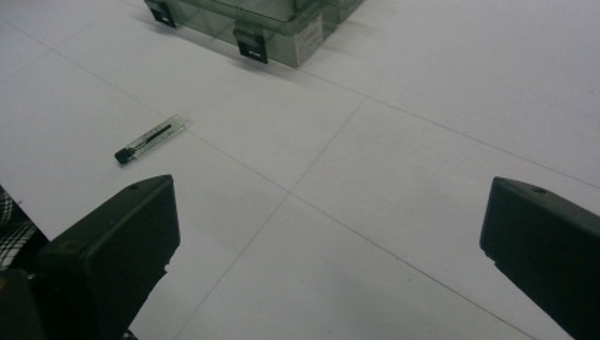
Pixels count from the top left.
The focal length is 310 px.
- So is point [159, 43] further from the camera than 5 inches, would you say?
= Yes
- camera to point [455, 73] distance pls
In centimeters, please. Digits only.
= 22.9
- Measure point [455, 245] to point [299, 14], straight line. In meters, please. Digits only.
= 0.179
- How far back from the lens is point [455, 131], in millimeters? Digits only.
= 201
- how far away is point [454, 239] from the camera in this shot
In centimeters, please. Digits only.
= 16.5
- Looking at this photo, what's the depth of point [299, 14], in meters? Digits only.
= 0.217
